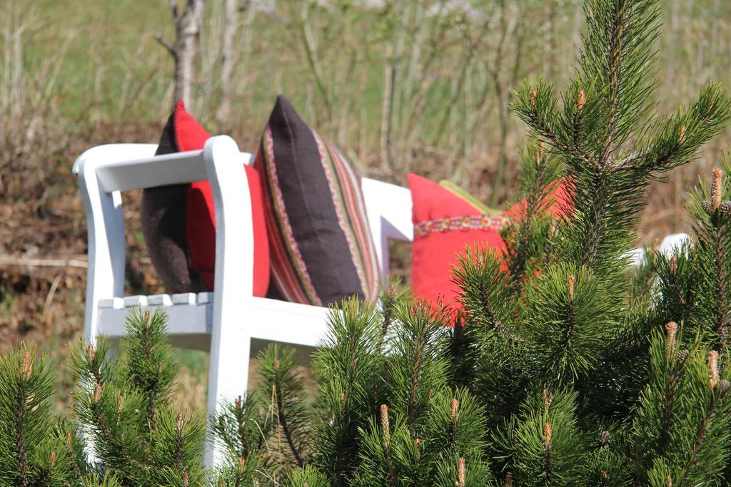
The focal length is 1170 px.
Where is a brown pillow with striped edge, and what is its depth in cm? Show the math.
Position in the image: (313, 215)
Opposite edges: (278, 97), (339, 300)
Apparent span = sqrt((339 - 278)**2 + (300 - 97)**2) = 212 px
Real span ~ 48.7 cm
Distance = focal length * real span / apparent span = 1170 * 48.7 / 212 = 268.8 cm
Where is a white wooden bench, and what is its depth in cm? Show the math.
Position in the image: (235, 259)
Opposite edges: (91, 241), (678, 241)
Apparent span = 678 - 91 = 587 px
Real span ~ 126.4 cm
Distance = focal length * real span / apparent span = 1170 * 126.4 / 587 = 251.9 cm
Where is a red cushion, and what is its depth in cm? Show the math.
Position in the image: (207, 211)
Opposite edges: (178, 101), (256, 296)
Apparent span = sqrt((256 - 178)**2 + (296 - 101)**2) = 210 px
Real span ~ 48.2 cm
Distance = focal length * real span / apparent span = 1170 * 48.2 / 210 = 268.5 cm
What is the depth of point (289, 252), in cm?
266.6
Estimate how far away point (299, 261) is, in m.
2.66
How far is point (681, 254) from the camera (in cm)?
187.4
